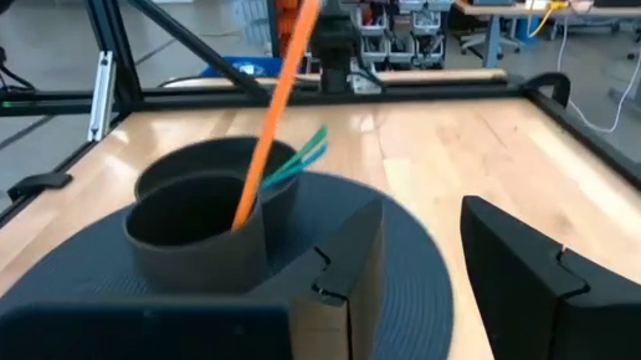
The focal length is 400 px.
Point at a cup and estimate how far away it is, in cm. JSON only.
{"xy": [196, 258], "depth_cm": 21.3}
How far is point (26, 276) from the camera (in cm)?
36.0
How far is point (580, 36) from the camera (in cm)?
467.4
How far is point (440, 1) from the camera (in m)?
2.173
